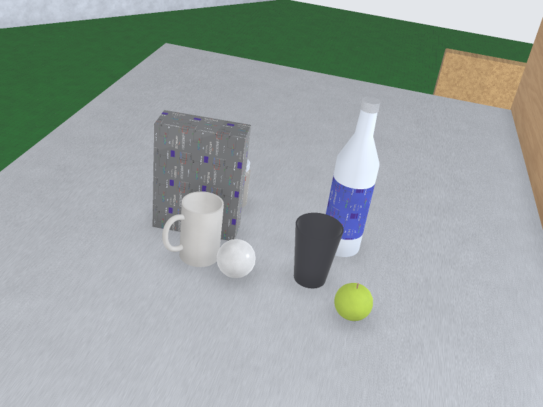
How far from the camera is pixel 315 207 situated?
1299 mm

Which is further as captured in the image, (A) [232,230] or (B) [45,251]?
(A) [232,230]

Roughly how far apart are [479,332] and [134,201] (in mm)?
689

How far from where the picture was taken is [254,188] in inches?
52.44

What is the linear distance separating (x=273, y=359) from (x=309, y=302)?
15.0cm

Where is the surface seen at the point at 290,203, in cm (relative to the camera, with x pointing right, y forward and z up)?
(3.9, 130.0, 0.1)

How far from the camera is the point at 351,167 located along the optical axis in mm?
1064

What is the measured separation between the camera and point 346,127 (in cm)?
165.1

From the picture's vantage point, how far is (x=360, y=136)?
41.50 inches

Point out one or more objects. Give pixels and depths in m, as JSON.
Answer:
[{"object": "mug", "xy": [197, 228], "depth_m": 1.044}, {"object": "cup", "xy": [313, 249], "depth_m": 1.019}, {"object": "box", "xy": [199, 166], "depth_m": 1.087}, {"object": "bottle", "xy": [355, 180], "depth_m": 1.073}]

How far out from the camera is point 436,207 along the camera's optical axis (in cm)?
135.4

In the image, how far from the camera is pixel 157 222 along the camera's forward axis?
1.164 metres

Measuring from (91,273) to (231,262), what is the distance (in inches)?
9.30

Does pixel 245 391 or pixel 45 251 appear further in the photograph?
pixel 45 251

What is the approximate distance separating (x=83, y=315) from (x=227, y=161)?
0.347m

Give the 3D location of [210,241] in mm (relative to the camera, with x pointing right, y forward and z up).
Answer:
(-104, 1065, -66)

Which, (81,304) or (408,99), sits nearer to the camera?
(81,304)

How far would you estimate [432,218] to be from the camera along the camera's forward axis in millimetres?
1317
